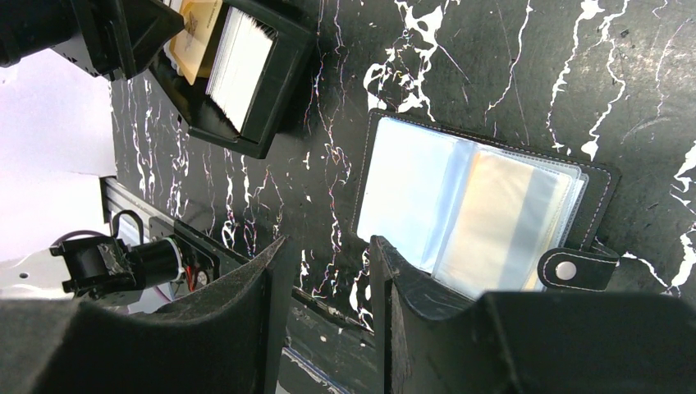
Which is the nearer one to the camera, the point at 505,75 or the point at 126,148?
the point at 505,75

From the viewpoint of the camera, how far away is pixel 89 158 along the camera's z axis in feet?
2.206

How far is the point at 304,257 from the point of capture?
1.134ft

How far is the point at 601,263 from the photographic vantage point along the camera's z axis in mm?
171

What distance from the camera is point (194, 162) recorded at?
46.0cm

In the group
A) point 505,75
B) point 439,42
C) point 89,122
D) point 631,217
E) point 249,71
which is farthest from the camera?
point 89,122

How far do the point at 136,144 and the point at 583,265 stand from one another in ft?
2.041

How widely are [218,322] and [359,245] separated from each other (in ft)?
0.780

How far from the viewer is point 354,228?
28.9 centimetres

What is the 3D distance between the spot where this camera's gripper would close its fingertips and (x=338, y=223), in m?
0.160

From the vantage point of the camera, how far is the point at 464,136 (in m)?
0.225

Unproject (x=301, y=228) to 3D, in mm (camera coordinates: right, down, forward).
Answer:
(-45, 27, 343)

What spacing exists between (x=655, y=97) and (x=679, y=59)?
1.7 cm

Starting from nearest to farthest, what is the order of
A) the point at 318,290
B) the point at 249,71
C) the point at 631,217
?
the point at 631,217, the point at 249,71, the point at 318,290

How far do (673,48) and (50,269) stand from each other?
0.550 metres

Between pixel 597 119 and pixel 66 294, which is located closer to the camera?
pixel 597 119

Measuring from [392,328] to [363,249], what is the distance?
0.211 m

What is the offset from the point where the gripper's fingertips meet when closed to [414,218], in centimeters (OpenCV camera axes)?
(5.4, -0.5, 10.1)

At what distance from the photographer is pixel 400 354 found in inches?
2.94

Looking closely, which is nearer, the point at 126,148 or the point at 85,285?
the point at 85,285

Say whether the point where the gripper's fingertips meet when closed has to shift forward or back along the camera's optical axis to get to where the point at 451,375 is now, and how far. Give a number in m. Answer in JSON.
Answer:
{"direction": "back", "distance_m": 0.098}

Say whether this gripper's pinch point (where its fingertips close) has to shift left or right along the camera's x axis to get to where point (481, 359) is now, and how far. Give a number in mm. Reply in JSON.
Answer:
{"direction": "right", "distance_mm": 23}

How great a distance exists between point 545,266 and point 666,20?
12.3 centimetres

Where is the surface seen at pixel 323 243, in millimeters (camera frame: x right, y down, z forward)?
(-23, 39, 325)

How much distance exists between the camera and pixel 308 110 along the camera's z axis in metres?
0.313

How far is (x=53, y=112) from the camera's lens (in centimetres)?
61.1

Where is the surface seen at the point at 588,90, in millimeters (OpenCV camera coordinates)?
(123, -57, 182)
